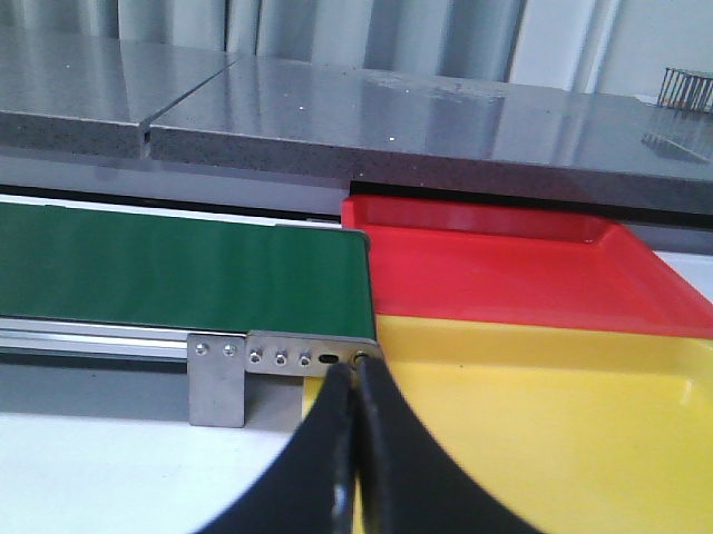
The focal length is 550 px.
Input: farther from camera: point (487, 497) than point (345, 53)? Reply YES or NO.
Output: NO
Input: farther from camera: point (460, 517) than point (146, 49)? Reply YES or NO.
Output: NO
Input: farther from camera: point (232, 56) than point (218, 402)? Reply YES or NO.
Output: YES
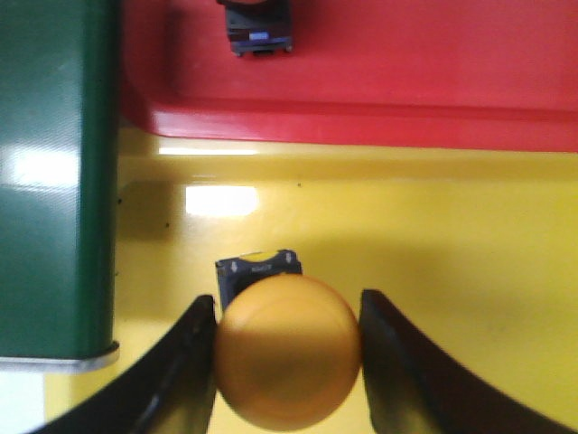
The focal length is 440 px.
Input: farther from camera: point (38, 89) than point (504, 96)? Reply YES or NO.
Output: NO
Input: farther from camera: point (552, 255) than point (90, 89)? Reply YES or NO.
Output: YES
